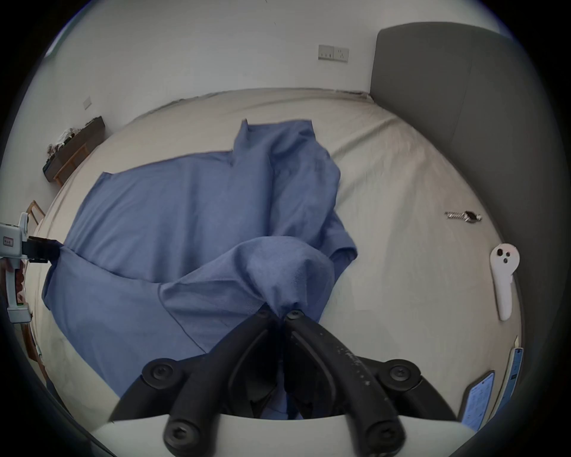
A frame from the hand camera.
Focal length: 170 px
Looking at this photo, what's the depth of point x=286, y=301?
about 10.3 centimeters

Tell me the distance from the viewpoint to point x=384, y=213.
about 19.2 centimeters

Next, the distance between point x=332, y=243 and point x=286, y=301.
about 7.6 centimeters

